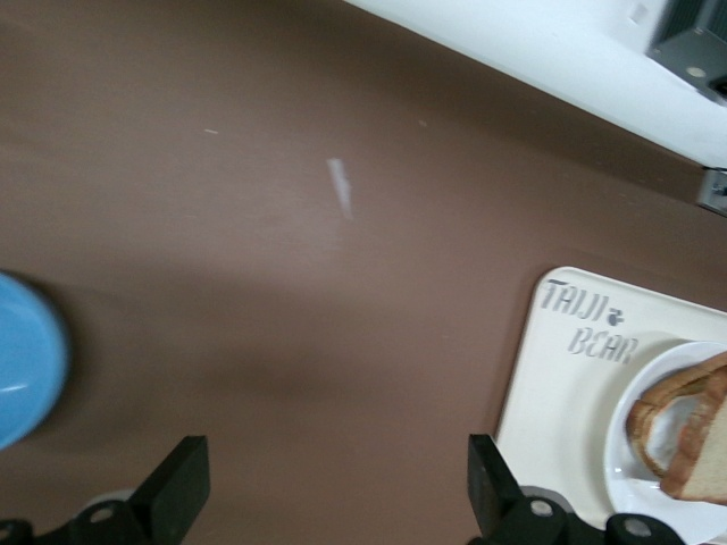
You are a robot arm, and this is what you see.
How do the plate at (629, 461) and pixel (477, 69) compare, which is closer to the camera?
pixel (477, 69)
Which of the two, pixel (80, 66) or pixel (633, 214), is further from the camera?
pixel (633, 214)
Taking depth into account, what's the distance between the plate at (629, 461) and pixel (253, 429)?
41.2 cm
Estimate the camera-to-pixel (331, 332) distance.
40.1 cm
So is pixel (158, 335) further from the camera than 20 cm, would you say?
yes
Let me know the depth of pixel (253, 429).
39.0 cm
